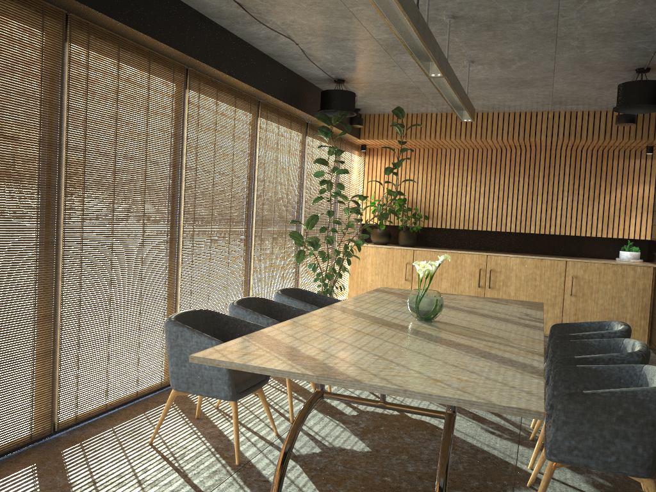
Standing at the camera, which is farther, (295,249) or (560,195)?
(560,195)

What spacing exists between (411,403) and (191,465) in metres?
2.31

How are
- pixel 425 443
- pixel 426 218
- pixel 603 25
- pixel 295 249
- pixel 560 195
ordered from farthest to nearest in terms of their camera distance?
pixel 426 218, pixel 560 195, pixel 295 249, pixel 603 25, pixel 425 443

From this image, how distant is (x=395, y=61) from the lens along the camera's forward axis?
6322 millimetres

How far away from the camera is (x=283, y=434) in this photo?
14.7 feet

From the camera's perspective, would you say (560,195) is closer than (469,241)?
Yes

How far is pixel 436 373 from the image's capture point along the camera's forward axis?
3.00 metres

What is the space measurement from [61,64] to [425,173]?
735 cm

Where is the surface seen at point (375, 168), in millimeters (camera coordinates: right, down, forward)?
(889, -1457, 10724)

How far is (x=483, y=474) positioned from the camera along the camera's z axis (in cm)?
394

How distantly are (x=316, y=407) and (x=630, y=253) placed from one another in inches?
250

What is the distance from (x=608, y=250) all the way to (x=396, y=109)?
15.2 feet

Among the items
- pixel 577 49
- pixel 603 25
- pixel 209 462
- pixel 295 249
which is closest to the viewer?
pixel 209 462

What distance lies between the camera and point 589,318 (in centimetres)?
893

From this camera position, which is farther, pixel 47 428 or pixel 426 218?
pixel 426 218

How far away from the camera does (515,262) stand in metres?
9.30

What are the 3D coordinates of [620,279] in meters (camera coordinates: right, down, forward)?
(4.51, 0.52, 8.76)

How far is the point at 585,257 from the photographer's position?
9.65 metres

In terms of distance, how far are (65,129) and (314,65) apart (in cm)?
339

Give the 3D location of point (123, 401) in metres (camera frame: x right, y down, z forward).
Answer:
(-1.75, 1.33, 4.86)

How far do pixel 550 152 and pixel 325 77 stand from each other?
468 centimetres

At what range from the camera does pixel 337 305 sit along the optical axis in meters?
5.16

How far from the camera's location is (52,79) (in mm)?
3942
